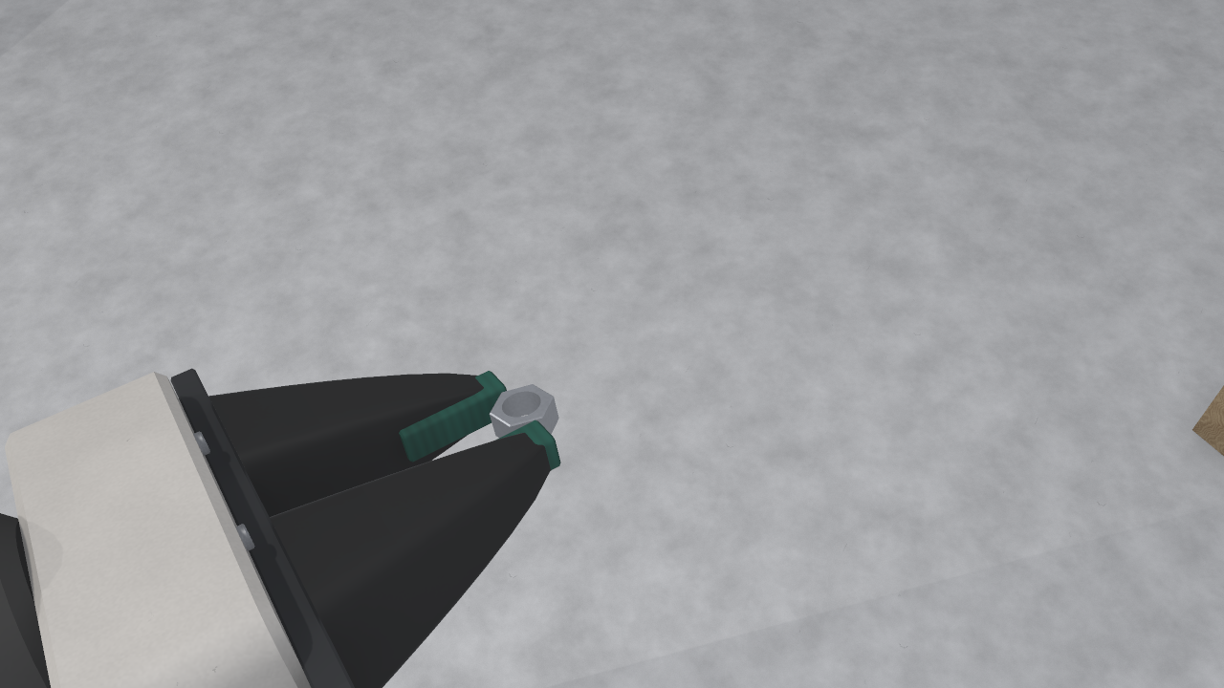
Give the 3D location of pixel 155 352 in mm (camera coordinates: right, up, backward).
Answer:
(-641, -11, -1512)

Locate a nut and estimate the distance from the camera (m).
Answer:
(522, 405), 0.246 m

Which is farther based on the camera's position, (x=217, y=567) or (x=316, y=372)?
(x=316, y=372)

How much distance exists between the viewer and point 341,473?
0.235m

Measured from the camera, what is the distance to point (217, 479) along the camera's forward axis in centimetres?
22.2

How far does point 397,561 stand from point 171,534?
4.0cm

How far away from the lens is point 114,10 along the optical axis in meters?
2.023

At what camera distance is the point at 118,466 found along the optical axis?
0.691 ft

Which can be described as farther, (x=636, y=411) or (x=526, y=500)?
(x=636, y=411)

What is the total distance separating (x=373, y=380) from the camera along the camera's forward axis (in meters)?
0.246

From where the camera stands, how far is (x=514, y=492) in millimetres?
220

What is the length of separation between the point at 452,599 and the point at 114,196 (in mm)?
1703

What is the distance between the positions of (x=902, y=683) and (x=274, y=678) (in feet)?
3.701

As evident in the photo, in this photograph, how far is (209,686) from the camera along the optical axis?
17.0 centimetres

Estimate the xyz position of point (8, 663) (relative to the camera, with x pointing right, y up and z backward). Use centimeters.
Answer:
(-10.1, -5.3, -17.9)

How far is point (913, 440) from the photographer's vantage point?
54.47 inches

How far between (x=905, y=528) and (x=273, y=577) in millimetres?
1200
